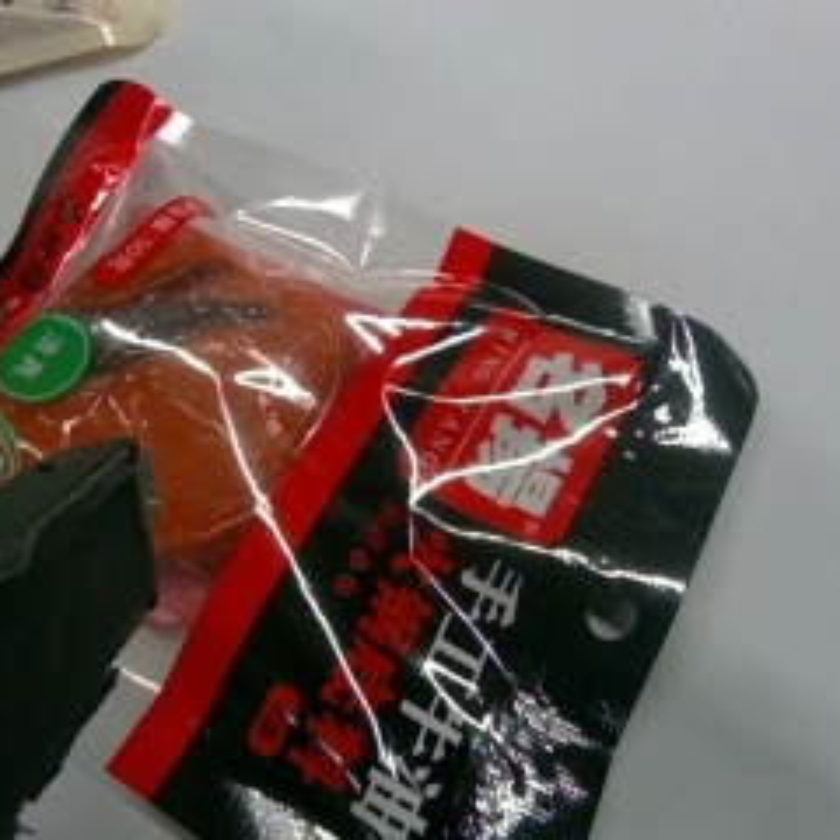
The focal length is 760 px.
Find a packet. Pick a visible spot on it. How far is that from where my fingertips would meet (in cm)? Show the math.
Where the fingertips would meet: at (506, 463), depth ≈ 11.2 cm
Packet: at (439, 428), depth ≈ 13.6 cm
Forward = object depth - fingertip depth = 13.6 - 11.2 = 2.4 cm
Right of the fingertips ≈ -1.0 cm
Down from the fingertips ≈ -0.5 cm
Distance = √(forward² + right² + down²) = √(2.4² + (-1.0)² + (-0.5)²) = 2.6 cm
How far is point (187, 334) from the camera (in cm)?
13.5
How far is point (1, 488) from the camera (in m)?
0.076
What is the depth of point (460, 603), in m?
0.124
